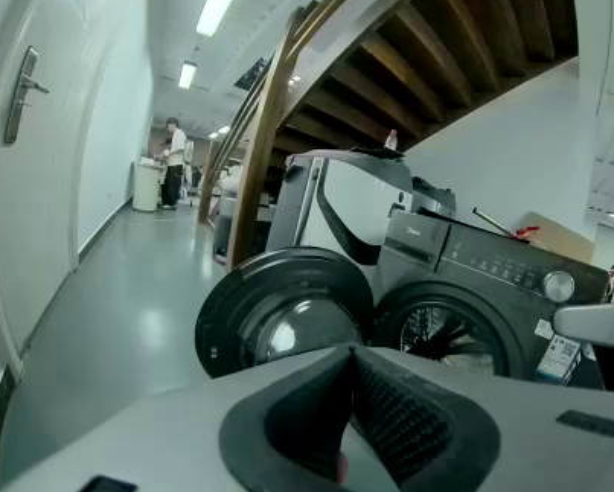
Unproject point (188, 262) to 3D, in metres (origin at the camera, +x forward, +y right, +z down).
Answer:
(2.112, -1.122, 0.162)

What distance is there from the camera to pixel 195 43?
2.393m

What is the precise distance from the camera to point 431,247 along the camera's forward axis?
22.16 inches

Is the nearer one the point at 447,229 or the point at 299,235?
the point at 447,229

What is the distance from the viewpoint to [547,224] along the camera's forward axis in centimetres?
112.6

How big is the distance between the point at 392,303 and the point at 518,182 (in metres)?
1.715

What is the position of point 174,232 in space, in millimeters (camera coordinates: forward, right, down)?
(2899, -1744, -166)

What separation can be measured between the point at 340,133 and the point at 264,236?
1.167 meters

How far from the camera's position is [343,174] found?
1003 millimetres

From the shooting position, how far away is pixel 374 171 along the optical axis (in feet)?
3.190

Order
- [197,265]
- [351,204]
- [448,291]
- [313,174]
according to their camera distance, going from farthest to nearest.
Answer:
[197,265], [313,174], [351,204], [448,291]

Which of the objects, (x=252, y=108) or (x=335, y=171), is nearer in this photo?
(x=335, y=171)

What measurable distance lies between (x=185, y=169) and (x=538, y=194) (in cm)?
498.1

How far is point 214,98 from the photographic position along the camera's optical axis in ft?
13.035

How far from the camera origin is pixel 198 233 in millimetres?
3054

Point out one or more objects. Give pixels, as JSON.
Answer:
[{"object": "door", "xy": [282, 322]}, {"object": "drum", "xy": [457, 328]}]

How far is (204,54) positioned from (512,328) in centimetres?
419.3

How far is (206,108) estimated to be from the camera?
14.240 ft
